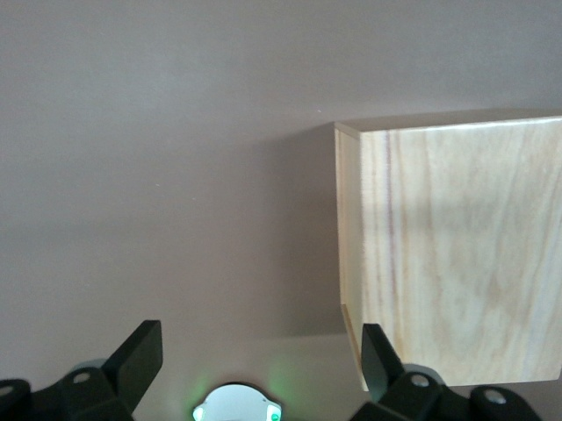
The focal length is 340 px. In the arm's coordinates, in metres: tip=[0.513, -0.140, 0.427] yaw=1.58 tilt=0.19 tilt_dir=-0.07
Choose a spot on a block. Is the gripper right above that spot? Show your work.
Block: pixel (450, 196)
Going straight down, the gripper lands at: (281, 181)
Error right in the image ≈ 0.190 m
Error up in the image ≈ 0.018 m (measured in the arm's xy plane; from this camera angle, the point appears below the landing spot)
Image right, in the arm's axes = (cos(yaw), sin(yaw)) = (cos(1.58), sin(1.58)) = (-0.009, 1.000)
Image up, in the arm's axes = (-sin(yaw), cos(yaw)) = (-1.000, -0.009)
Move = error right × image right + error up × image up = 0.190 × (-0.009, 1.000) + 0.018 × (-1.000, -0.009) = (-0.020, 0.190) m
New position = tip + move = (0.513, -0.140) + (-0.020, 0.190) = (0.493, 0.050) m
Length of the move = √((-0.020)² + 0.190²) = 0.191 m
Lined up (within 0.02 m)? 0.191 ≥ 0.02, so no
